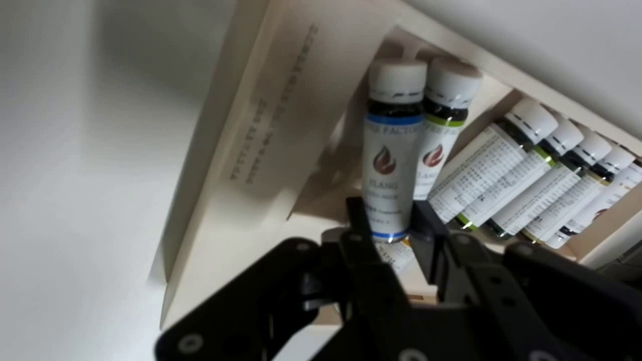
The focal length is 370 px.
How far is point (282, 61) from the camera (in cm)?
11.6
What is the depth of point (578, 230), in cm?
25.4
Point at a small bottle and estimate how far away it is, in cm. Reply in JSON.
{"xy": [495, 151], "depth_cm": 18.2}
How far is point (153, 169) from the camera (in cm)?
15.9
